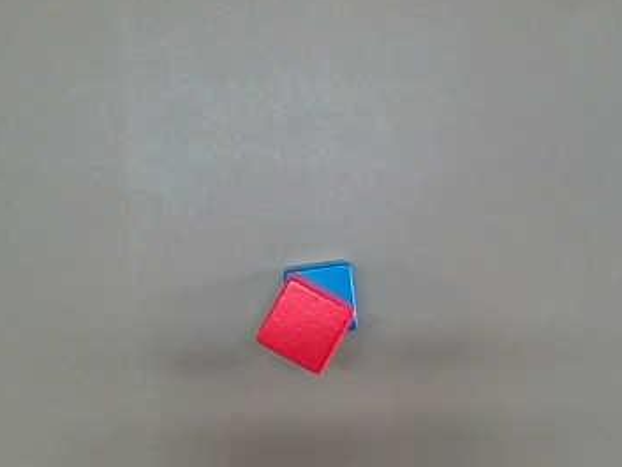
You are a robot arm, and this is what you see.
The real-world width of the red block seen at column 307, row 325 is close to 50 mm.
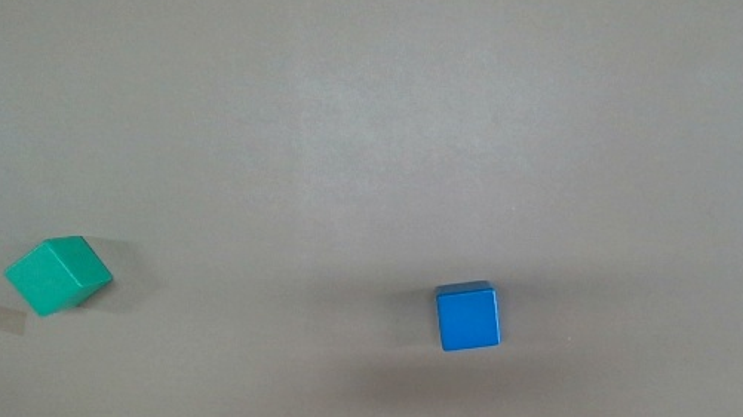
The real-world width of the green cube seen at column 63, row 270 is close to 67 mm.
